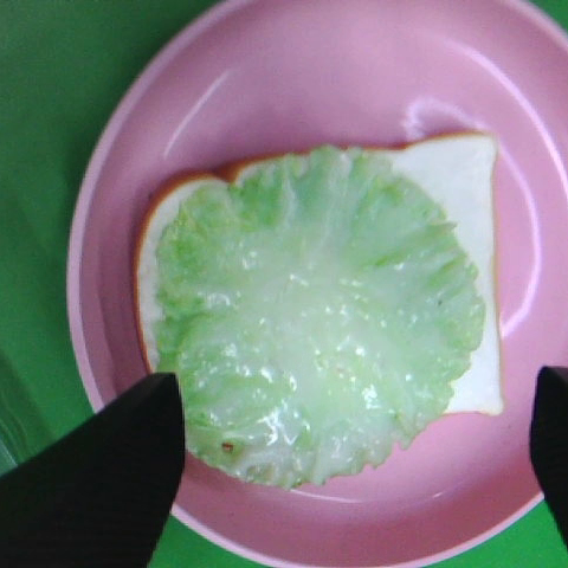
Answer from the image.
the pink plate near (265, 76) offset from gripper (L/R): Left: 2.9 cm
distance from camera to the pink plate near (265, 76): 20.1 cm
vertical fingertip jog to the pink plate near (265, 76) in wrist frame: Up: 5.9 cm
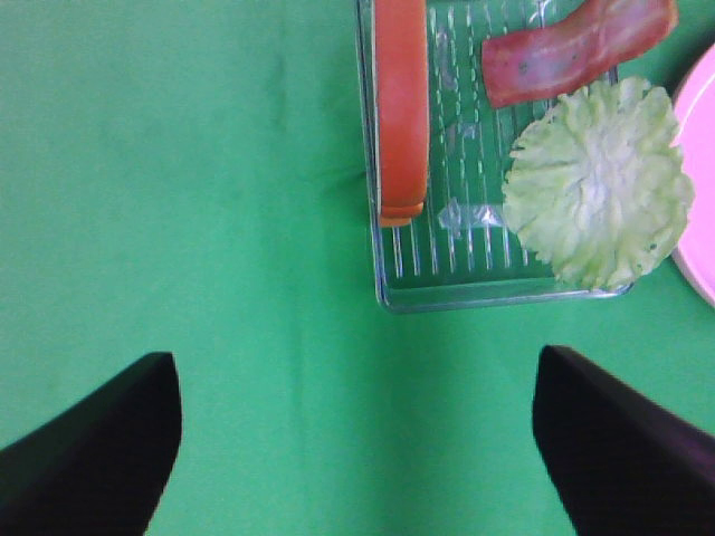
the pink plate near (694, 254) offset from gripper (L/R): Right: 19.6 cm
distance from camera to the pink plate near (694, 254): 31.8 cm
